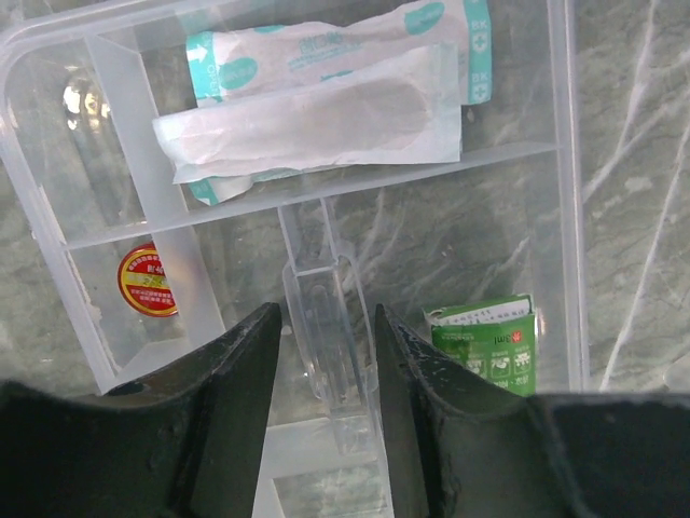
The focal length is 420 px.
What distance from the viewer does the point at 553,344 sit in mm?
158

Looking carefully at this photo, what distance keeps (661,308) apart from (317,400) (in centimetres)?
13.3

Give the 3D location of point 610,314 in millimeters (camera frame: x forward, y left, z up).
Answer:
(155, -99, -20)

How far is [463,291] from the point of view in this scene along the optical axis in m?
0.15

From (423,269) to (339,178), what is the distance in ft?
0.14

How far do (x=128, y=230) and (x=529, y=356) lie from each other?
142mm

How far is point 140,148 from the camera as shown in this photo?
138mm

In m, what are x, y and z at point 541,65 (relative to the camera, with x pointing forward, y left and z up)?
(0.131, -0.062, 0.061)

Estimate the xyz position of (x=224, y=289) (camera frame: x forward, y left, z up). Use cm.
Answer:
(15.2, 4.3, -1.0)

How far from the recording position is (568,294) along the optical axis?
15.3 cm

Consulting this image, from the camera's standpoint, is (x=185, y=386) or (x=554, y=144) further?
(x=554, y=144)

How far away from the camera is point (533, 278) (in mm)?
151

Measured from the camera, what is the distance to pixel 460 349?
134 millimetres

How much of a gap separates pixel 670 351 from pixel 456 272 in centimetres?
9.0

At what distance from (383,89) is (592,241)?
0.09m

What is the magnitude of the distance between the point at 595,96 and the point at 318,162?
91 mm

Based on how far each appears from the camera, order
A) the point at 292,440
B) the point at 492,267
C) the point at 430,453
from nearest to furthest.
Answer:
1. the point at 430,453
2. the point at 492,267
3. the point at 292,440

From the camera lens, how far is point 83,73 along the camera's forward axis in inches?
5.18

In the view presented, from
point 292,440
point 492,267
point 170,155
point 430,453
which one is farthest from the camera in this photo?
point 292,440

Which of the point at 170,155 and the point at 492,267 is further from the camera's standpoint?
the point at 492,267

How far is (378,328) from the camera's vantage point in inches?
5.44

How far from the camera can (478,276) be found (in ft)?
0.49

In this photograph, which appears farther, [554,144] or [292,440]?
[292,440]
